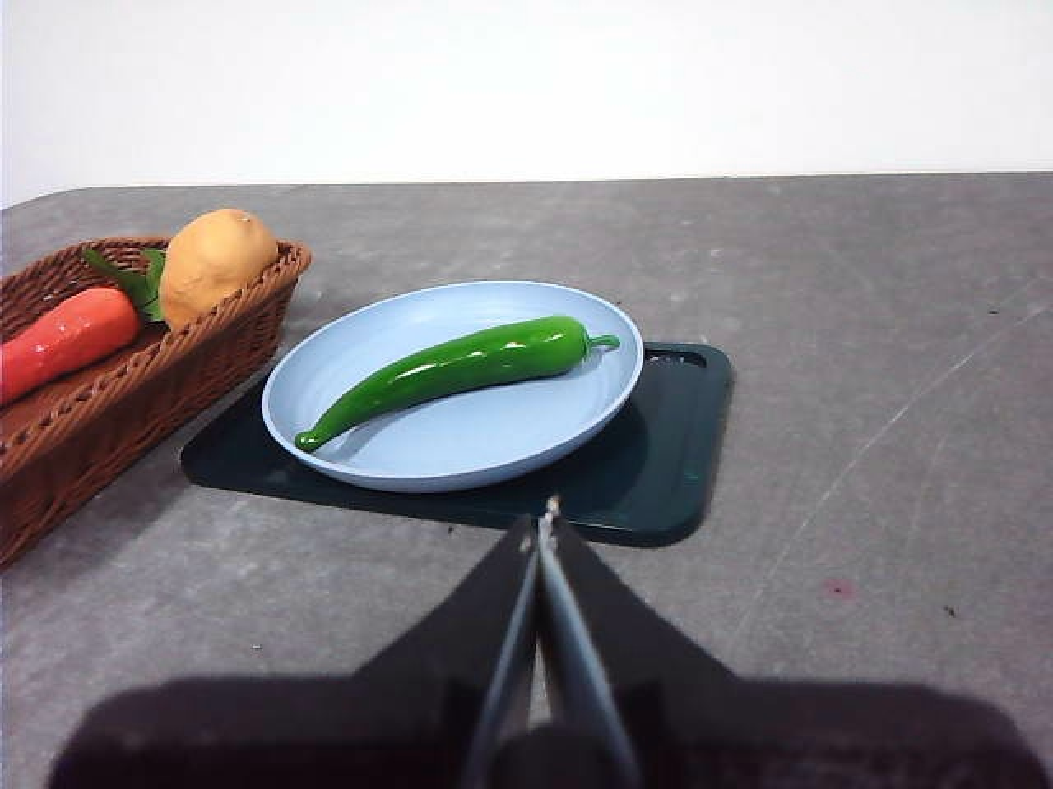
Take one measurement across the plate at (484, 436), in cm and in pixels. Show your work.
Physical size ~ 18.8 cm
Opposite edges: (266, 424), (642, 349)
Apparent size = sqrt((642 - 266)**2 + (424 - 349)**2) = 383 px
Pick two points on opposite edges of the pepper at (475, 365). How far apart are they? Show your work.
Physical size ~ 14.2 cm
Opposite edges: (323, 413), (586, 332)
Apparent size = sqrt((586 - 323)**2 + (413 - 332)**2) = 275 px
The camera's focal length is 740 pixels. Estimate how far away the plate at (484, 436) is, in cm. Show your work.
Distance from the camera = focal length * physical size / apparent size = 740 * 18.8 / 383 = 36.3 cm
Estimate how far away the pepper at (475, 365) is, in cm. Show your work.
Distance from the camera = focal length * physical size / apparent size = 740 * 14.2 / 275 = 38.2 cm
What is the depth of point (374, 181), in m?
0.814
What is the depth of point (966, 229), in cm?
54.0
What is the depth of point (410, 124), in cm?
76.7
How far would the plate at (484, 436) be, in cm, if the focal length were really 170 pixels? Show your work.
Distance from the camera = focal length * physical size / apparent size = 170 * 18.8 / 383 = 8.3 cm
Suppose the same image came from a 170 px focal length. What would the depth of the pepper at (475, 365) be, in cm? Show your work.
Distance from the camera = focal length * physical size / apparent size = 170 * 14.2 / 275 = 8.8 cm
